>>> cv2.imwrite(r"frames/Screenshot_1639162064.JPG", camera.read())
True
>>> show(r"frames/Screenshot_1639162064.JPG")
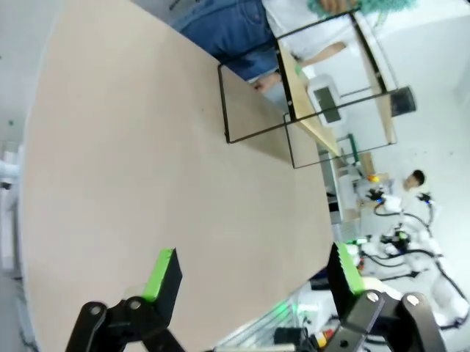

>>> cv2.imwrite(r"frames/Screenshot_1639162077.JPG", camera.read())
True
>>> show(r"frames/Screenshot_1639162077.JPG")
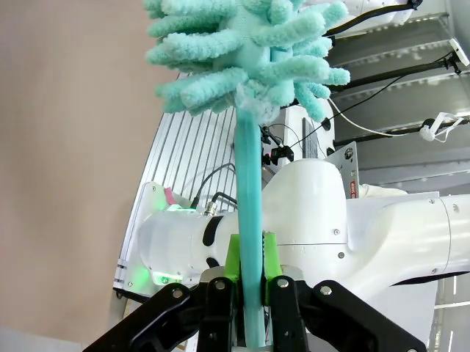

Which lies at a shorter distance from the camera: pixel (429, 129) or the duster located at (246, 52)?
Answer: The duster located at (246, 52)
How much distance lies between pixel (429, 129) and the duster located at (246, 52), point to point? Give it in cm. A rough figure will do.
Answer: 145 cm
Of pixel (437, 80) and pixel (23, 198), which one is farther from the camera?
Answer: Pixel (437, 80)
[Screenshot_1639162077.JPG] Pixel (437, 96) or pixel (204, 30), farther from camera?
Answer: Pixel (437, 96)
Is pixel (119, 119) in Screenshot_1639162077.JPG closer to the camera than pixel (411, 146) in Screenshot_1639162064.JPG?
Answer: Yes
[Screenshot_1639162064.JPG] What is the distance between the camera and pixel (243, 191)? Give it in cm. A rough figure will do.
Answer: 59 cm
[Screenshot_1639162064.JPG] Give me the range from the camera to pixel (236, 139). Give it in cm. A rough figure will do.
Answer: 59 cm
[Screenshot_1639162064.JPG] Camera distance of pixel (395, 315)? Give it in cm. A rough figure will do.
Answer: 8 cm
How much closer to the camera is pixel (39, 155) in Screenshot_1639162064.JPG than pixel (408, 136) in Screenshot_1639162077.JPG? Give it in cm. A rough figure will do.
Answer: 230 cm
